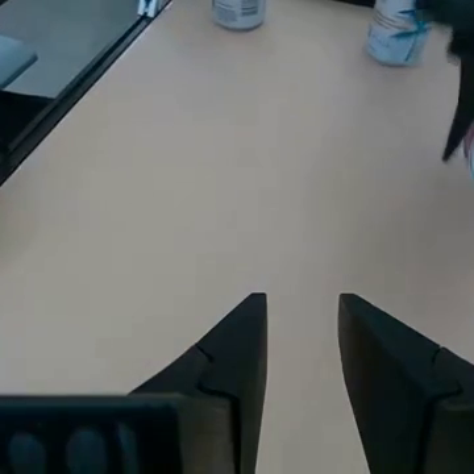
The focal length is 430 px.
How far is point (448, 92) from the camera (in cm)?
40.4
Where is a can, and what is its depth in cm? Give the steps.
Position in the image: (396, 38)
Edge pixels: (369, 27), (426, 36)
Size in the image = √((426 - 369)² + (36 - 27)²) = 58 px
Physical size ≈ 5.4 cm
Depth = focal length × physical size / size in the image = 430 × 5.4 / 58 = 40.0 cm
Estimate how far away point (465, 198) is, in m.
0.323
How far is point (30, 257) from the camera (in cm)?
27.6
